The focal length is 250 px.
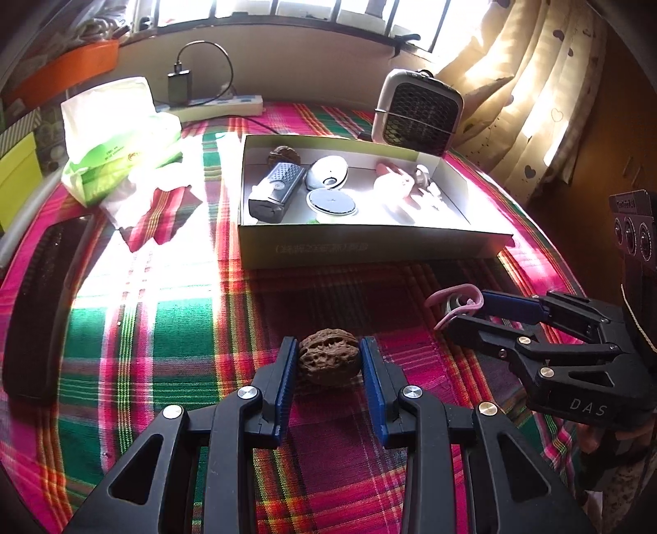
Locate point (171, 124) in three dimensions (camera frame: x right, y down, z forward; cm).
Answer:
(-17.7, -17.4, 20.4)

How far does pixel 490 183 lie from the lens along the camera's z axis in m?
0.386

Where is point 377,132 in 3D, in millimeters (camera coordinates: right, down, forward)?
(69, -206, 309)

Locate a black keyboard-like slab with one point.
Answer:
[37,308]

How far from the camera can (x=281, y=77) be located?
44.0 cm

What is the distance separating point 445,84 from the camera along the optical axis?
0.244 meters

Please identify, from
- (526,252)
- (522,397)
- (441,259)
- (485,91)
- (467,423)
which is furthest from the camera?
(485,91)

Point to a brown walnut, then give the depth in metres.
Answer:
(328, 355), 0.105 metres

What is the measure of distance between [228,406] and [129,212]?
0.610 feet

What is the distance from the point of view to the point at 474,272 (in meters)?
0.201

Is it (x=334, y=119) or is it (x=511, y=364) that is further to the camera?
(x=334, y=119)

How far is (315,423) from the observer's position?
0.108 meters

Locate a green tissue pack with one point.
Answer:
(119,143)

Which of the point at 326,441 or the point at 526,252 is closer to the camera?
the point at 326,441

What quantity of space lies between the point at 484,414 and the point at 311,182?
0.692 ft

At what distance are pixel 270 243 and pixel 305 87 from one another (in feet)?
1.794

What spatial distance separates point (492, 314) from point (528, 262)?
0.162 m

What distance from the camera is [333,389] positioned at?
120mm

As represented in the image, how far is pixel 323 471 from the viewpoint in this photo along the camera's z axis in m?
0.093

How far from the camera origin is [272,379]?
0.087 meters
